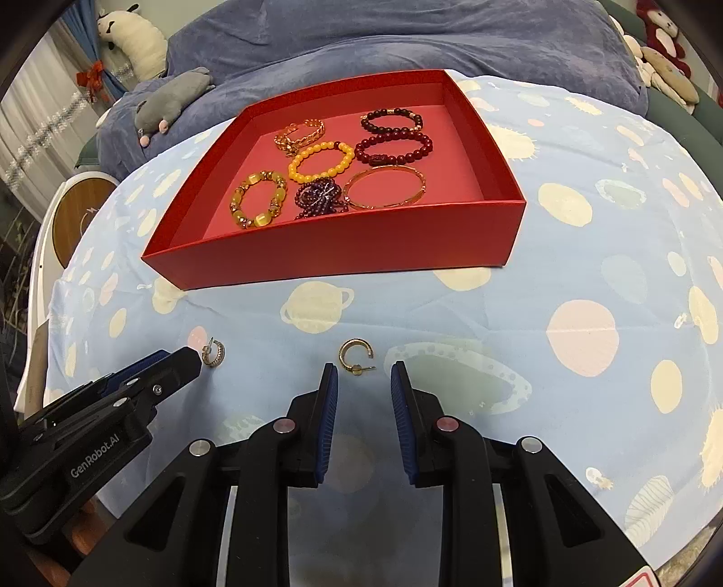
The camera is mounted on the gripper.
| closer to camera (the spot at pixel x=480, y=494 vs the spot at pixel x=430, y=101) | The spot at pixel x=480, y=494 |
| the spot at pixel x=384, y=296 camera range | 15cm |
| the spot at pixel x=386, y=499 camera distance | 10cm |
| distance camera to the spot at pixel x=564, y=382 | 11cm |
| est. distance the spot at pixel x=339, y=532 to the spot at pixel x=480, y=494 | 9cm |
